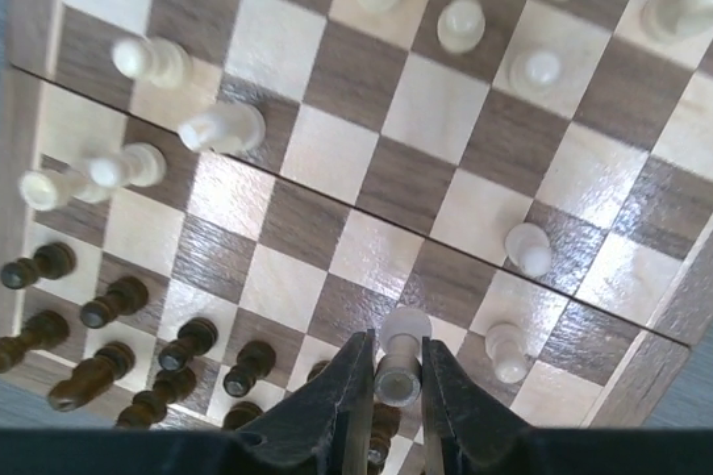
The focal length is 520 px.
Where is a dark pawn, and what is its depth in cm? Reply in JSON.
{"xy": [54, 259], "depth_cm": 20.8}
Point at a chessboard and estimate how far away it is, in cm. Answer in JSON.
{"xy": [401, 158], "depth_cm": 18.8}
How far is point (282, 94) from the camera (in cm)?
18.5
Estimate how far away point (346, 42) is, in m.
0.18
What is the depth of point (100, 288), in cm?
21.8
